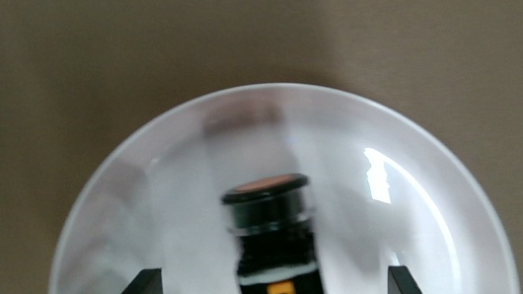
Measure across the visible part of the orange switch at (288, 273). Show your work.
Real span: about 2.9 cm
Edge pixels: (237, 283), (319, 268)
Apparent span = sqrt((319 - 237)^2 + (283 - 268)^2) = 83 px
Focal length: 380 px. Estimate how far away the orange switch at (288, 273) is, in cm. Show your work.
Depth = focal length * real span / apparent span = 380 * 2.9 / 83 = 13.3 cm
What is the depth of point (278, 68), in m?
0.163
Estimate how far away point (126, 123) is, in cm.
16.5
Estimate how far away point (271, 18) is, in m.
0.162
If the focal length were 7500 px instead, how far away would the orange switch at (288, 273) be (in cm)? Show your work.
Depth = focal length * real span / apparent span = 7500 * 2.9 / 83 = 262.0 cm
